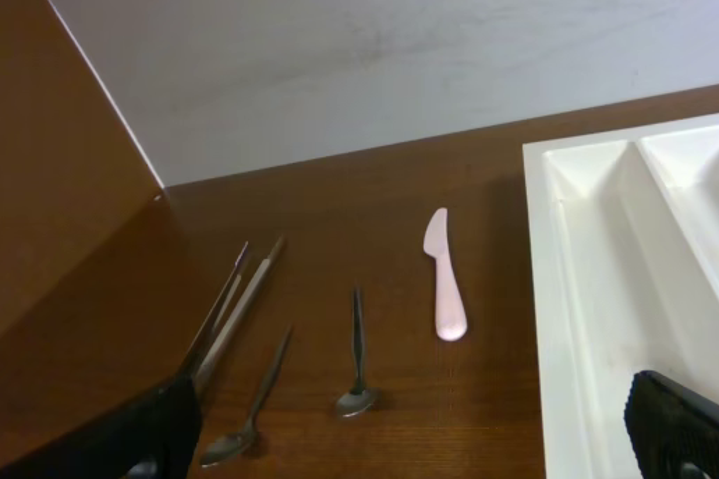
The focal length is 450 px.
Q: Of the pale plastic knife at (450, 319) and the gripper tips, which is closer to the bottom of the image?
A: The gripper tips are closer to the bottom edge than the pale plastic knife at (450, 319).
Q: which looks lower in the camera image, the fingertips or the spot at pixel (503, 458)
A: The spot at pixel (503, 458) is lower in the camera image.
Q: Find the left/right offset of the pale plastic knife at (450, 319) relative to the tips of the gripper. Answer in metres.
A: The lateral move that lines the hand up with the pale plastic knife at (450, 319) is 0.024 m right.
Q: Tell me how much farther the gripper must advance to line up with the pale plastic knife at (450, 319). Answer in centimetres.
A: The approach-axis offset between the TCP and the pale plastic knife at (450, 319) is 19.2 cm.
